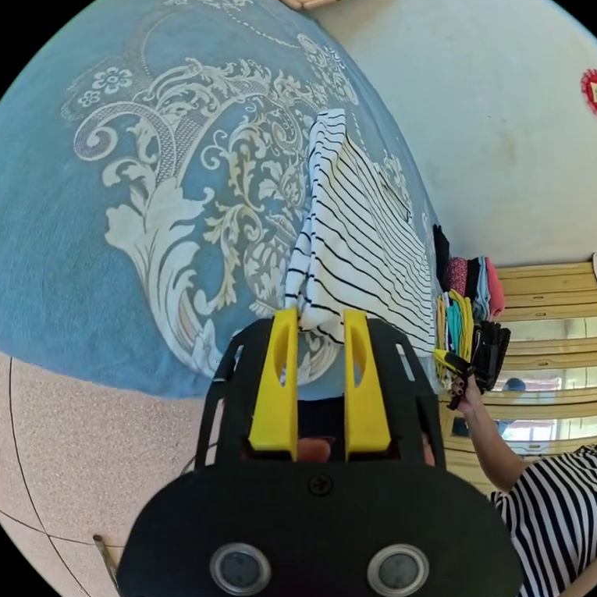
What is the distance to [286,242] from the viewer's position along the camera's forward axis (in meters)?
0.220

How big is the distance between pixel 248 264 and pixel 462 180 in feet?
4.298

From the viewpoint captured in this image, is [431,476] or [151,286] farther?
[151,286]

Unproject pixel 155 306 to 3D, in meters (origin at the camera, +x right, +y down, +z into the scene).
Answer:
(-0.092, 0.003, 0.124)

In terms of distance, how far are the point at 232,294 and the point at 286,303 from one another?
55 millimetres

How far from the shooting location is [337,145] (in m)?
0.285

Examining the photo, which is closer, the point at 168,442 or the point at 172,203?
the point at 172,203

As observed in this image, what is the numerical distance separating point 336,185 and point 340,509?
0.327 metres

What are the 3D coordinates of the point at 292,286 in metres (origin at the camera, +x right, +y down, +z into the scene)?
(-0.006, -0.012, 0.205)

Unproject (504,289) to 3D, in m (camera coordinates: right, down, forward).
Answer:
(1.712, -0.122, 1.317)

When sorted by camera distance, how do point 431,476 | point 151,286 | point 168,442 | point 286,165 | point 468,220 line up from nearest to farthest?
point 431,476, point 151,286, point 286,165, point 168,442, point 468,220

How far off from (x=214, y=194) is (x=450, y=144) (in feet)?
3.796

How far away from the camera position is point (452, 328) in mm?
788

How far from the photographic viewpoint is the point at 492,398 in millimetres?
1169

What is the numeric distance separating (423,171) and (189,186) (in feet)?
3.997

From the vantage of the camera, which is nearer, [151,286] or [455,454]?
[151,286]

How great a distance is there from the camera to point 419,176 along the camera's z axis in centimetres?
91.2

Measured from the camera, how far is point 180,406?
0.592 meters

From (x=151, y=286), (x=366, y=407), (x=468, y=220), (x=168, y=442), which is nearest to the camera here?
(x=366, y=407)

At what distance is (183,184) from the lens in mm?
143

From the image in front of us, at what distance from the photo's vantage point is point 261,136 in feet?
0.664

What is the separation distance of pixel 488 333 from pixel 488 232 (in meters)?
0.733

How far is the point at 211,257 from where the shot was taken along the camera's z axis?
0.509ft
